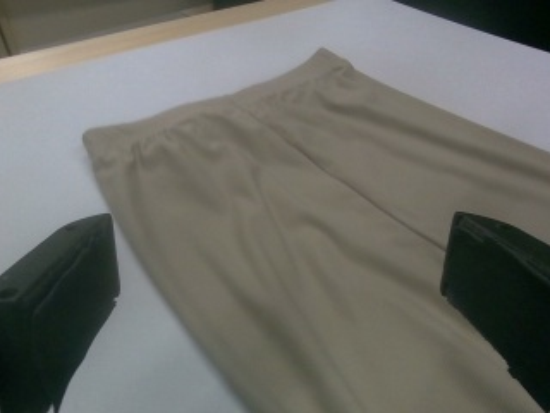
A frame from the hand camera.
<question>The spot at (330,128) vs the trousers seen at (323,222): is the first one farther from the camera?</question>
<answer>Yes.</answer>
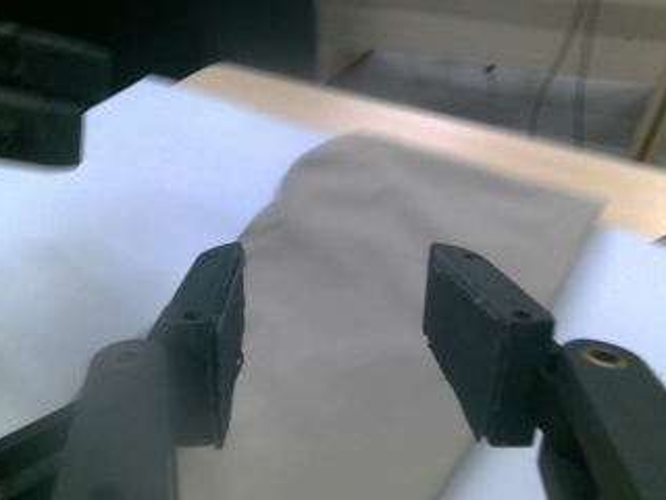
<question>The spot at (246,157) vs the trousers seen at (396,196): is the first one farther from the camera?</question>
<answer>Yes.</answer>
